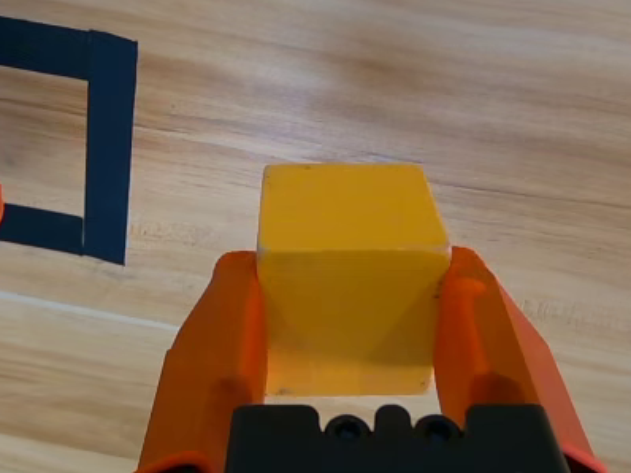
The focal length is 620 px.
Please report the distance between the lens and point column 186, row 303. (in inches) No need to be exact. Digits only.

12

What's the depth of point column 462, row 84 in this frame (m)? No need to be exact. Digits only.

0.24

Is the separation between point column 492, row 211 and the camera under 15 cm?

nope

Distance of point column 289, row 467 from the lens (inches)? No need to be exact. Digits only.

3

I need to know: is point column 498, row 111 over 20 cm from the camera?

yep

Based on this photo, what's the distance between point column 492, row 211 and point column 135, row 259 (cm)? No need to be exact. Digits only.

16

